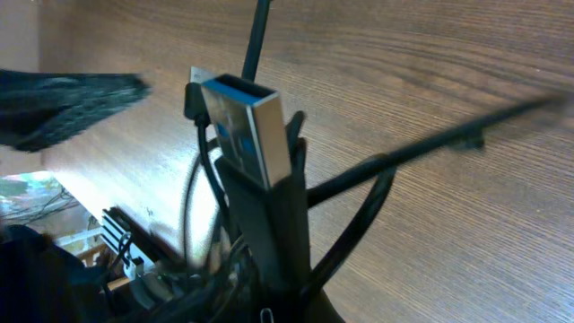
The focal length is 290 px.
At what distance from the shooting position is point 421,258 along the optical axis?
0.788 ft

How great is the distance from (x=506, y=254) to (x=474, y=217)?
0.03m

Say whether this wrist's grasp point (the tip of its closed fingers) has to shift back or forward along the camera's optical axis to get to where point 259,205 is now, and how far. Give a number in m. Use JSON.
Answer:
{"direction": "back", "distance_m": 0.019}

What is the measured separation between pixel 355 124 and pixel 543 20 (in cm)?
13.8

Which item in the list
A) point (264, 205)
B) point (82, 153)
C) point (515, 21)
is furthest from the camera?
point (82, 153)

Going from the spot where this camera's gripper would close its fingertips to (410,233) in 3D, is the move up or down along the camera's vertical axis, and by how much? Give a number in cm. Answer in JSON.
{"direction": "down", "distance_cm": 2.6}

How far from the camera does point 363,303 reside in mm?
274

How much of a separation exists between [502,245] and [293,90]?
0.21 meters

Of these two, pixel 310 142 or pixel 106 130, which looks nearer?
pixel 310 142

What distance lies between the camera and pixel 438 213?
229mm

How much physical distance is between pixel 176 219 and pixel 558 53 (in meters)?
0.44

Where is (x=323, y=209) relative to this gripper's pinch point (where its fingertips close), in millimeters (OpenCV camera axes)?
(38, 13, 192)

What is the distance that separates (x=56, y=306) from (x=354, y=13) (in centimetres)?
27.9

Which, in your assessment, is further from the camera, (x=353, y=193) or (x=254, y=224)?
(x=353, y=193)

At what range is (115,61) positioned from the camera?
0.47 m

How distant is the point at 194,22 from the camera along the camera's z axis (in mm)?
361

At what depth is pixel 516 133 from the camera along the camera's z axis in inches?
7.73

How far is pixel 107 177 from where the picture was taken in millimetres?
535

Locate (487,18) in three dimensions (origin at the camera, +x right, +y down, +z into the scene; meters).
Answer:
(0.140, -0.098, 0.198)

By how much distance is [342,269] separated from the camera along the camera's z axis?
28.3cm

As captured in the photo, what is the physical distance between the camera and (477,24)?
0.662 ft

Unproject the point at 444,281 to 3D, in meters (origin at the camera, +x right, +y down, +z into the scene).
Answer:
(0.129, 0.097, 0.232)

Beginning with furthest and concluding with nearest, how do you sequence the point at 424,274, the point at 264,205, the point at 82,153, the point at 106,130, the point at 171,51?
the point at 82,153 → the point at 106,130 → the point at 171,51 → the point at 424,274 → the point at 264,205

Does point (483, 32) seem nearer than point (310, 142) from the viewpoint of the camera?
Yes

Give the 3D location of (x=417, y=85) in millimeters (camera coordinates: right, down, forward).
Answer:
(104, -59, 227)

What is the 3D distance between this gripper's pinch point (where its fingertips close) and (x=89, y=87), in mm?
98

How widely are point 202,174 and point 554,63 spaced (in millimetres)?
351
